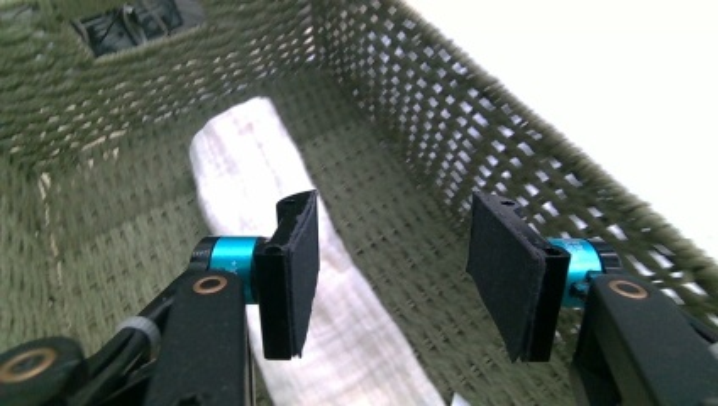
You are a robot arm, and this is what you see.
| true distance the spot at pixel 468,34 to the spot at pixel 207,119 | 277 mm |
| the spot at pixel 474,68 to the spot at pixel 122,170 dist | 262 mm |
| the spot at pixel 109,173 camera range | 279 mm |
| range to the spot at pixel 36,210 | 258 mm |
